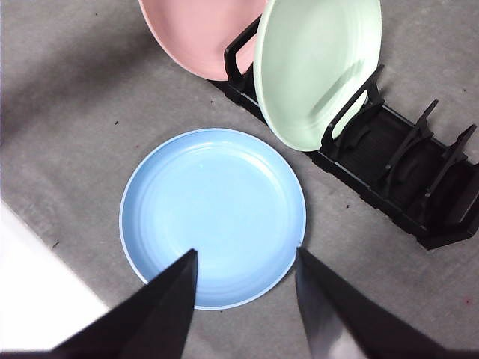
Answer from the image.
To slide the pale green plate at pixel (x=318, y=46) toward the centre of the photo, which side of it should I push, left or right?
right
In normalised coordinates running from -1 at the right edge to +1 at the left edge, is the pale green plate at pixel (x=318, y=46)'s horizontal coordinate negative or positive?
negative
